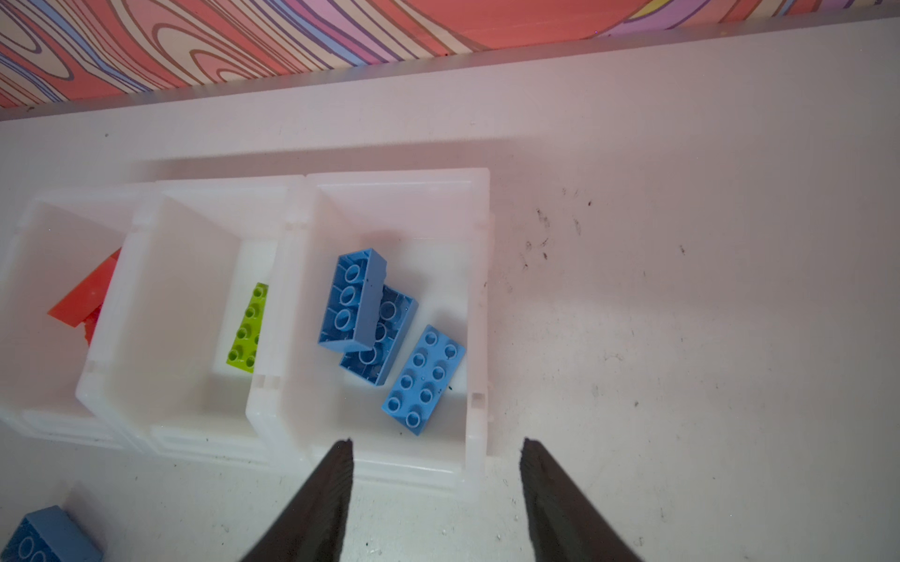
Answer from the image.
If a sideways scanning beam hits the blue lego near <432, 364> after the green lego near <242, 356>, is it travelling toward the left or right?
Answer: Right
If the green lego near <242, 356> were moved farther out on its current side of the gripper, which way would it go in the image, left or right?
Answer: Left
